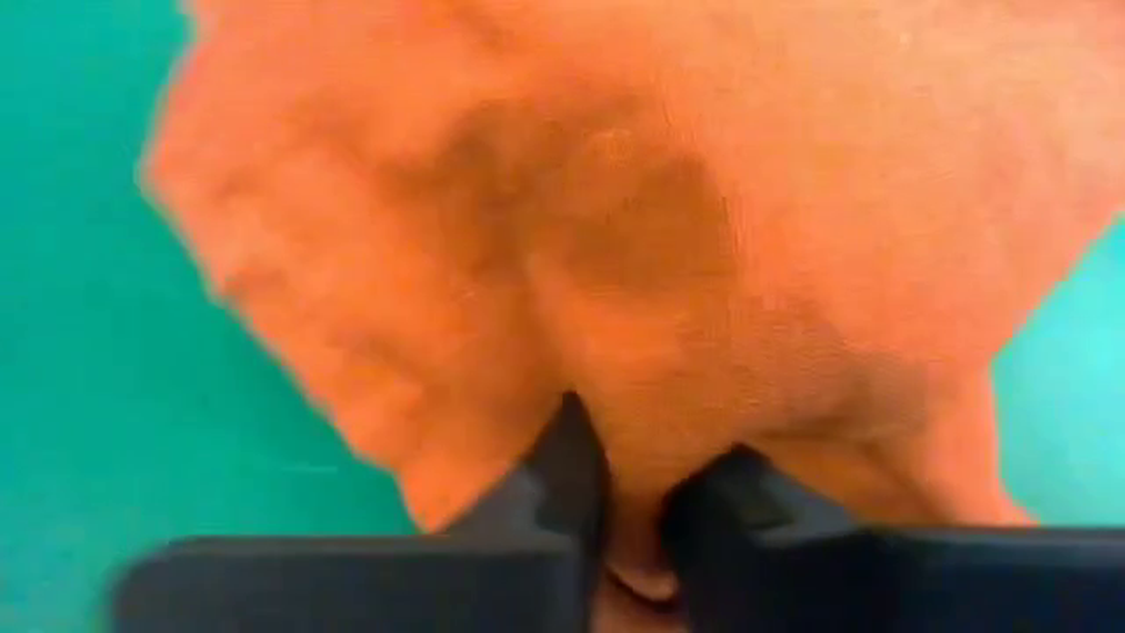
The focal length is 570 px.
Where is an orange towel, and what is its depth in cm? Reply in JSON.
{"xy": [637, 502], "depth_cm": 8.7}
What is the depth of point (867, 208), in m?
0.093
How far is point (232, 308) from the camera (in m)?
0.124
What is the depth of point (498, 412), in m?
0.117
